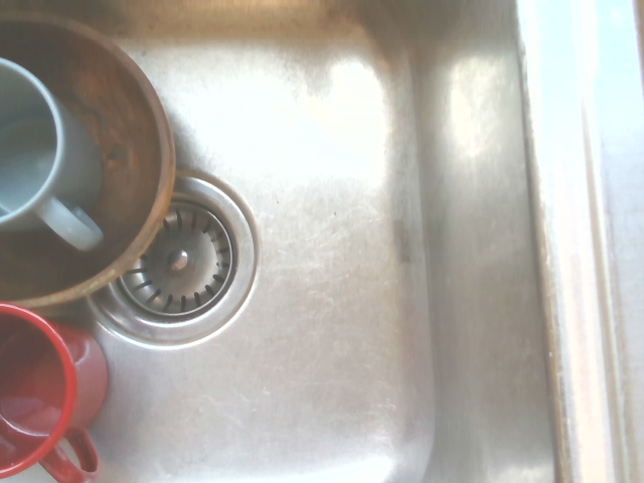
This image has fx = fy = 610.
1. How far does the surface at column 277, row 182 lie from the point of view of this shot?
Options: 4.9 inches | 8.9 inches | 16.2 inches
16.2 inches
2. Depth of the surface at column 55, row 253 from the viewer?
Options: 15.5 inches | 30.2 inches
15.5 inches
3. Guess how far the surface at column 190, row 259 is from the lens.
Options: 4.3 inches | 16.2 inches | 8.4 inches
16.2 inches
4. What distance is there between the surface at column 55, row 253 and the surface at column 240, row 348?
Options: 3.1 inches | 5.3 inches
5.3 inches
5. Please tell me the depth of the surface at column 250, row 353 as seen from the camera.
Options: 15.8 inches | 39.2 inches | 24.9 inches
15.8 inches
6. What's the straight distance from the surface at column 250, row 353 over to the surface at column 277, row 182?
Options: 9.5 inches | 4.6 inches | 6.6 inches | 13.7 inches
4.6 inches
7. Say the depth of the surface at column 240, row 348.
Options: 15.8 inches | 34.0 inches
15.8 inches
